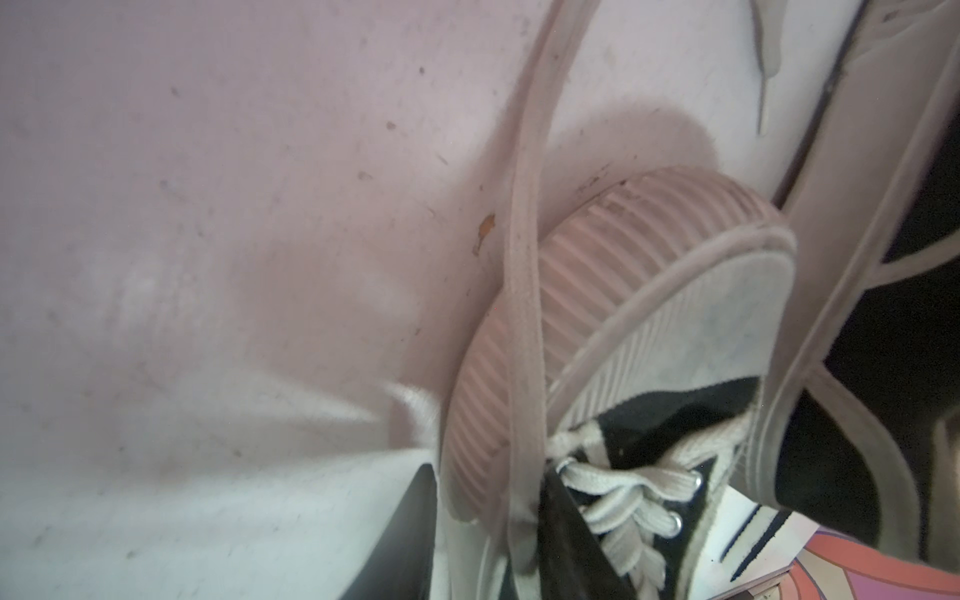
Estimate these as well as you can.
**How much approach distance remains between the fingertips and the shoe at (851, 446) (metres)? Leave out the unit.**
0.01

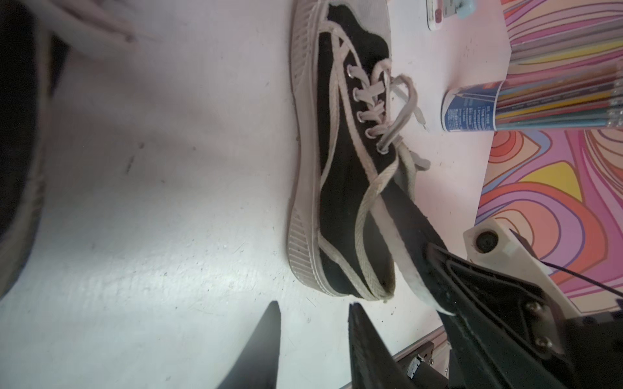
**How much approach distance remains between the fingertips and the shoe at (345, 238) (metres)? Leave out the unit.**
0.05

